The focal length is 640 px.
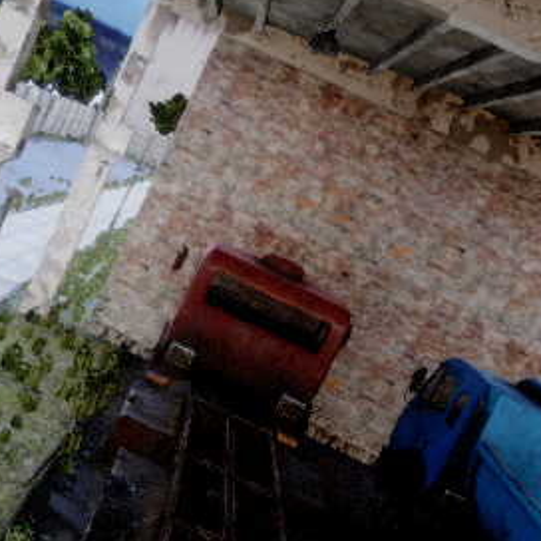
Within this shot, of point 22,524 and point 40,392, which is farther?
point 40,392

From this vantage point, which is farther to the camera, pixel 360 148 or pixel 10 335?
pixel 360 148

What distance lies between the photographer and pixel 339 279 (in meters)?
15.2

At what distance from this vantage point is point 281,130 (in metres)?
14.5

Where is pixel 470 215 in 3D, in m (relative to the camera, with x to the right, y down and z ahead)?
(4.43, -1.32, 15.14)

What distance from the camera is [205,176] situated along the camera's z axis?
48.0 ft

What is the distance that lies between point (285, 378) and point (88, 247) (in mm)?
12935

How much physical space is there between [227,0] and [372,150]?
4.68 metres

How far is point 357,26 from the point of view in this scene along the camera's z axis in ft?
37.2

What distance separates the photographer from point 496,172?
15.0 m

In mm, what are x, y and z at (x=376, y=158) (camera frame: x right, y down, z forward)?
(2331, -2619, 14785)

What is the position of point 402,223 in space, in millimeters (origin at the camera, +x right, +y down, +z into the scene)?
(2931, -1139, 15090)

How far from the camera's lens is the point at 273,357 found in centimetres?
1143

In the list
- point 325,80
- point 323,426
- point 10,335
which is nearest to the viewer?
point 10,335

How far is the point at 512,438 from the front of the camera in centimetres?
1039

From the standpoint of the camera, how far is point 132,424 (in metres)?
8.80

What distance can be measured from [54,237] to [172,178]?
9.93 feet

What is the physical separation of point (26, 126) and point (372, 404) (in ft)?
37.3

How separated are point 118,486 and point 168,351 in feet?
14.2

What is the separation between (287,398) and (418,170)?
650 centimetres

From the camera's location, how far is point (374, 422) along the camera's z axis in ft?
52.2

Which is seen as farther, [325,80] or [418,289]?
[418,289]

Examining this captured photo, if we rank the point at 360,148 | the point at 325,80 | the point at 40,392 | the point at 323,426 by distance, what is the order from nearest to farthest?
the point at 40,392 < the point at 325,80 < the point at 360,148 < the point at 323,426
